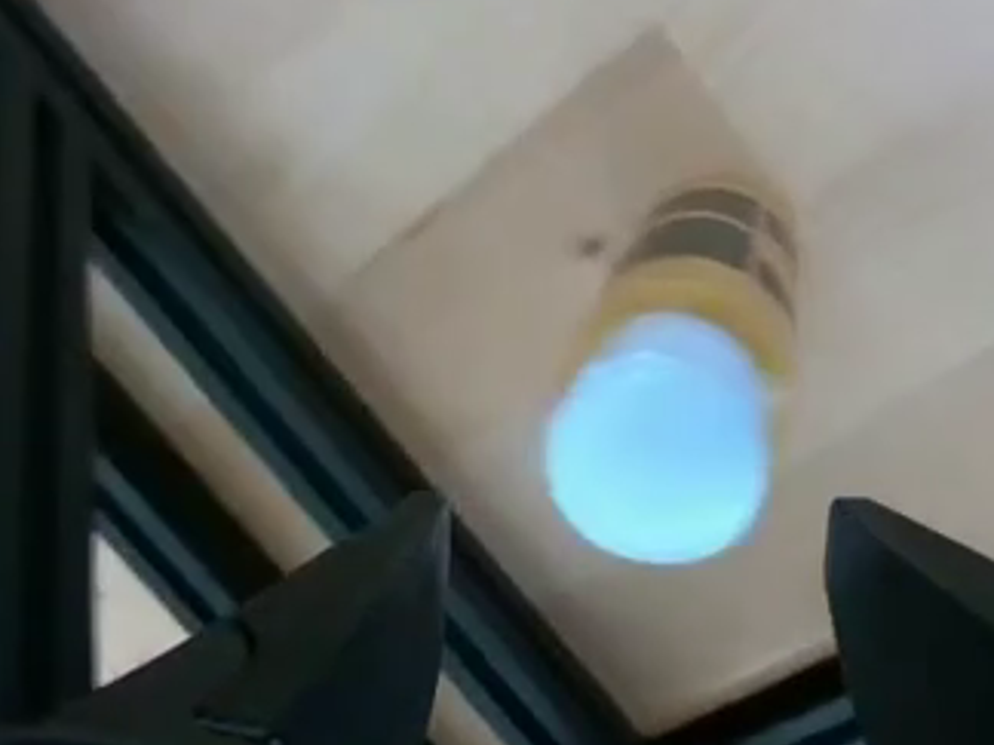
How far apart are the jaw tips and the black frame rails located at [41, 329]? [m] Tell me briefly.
About 0.127 m.
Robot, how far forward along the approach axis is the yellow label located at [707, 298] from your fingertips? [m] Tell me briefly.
Roughly 0.037 m ahead of the tips.
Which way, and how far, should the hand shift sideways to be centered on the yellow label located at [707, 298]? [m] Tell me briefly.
Probably 0.013 m to the right.
